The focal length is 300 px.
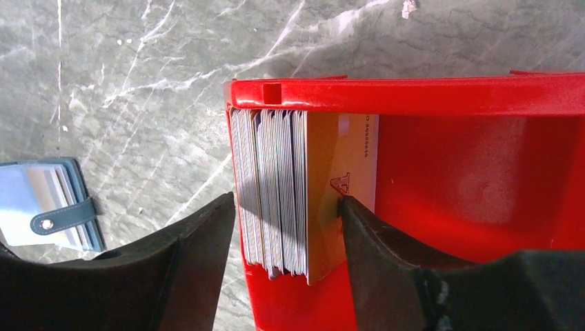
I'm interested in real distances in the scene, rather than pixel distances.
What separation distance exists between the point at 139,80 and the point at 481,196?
244 millimetres

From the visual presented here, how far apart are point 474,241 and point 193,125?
0.644 ft

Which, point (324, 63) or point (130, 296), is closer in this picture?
point (130, 296)

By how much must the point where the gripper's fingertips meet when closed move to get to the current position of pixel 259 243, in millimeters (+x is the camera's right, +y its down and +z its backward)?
(-11, 17, 14)

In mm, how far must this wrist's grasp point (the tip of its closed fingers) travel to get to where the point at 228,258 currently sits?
127

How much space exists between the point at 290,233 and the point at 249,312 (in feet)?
0.553

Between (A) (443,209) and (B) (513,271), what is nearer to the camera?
(B) (513,271)

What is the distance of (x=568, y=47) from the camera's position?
12.8cm

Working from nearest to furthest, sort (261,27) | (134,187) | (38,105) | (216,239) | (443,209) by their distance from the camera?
(216,239), (443,209), (261,27), (134,187), (38,105)

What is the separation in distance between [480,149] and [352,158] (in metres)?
0.063

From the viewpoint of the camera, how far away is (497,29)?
0.135 metres

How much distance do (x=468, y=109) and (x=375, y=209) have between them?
10.4cm

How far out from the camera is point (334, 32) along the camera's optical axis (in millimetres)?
164

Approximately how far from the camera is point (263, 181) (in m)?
0.125

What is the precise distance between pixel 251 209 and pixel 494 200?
120 millimetres

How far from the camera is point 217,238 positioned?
112mm

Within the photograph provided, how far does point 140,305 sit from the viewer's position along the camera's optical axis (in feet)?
0.192

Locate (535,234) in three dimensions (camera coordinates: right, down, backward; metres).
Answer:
(0.117, 0.034, -0.145)

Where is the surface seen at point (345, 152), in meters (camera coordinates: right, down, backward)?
(0.021, -0.005, -0.134)

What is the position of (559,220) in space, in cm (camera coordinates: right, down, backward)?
(12.3, 2.6, -13.9)

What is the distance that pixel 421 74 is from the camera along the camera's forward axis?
15.3 cm

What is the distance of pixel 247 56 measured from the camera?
18.9cm

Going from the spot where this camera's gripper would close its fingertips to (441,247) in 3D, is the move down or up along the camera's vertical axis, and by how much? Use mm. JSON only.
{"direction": "down", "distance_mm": 28}

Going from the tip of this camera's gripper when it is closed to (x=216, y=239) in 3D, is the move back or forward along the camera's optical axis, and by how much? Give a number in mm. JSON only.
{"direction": "back", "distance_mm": 39}

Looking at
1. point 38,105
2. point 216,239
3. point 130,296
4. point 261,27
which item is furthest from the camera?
point 38,105

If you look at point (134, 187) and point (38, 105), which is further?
point (38, 105)

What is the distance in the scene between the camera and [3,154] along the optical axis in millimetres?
349
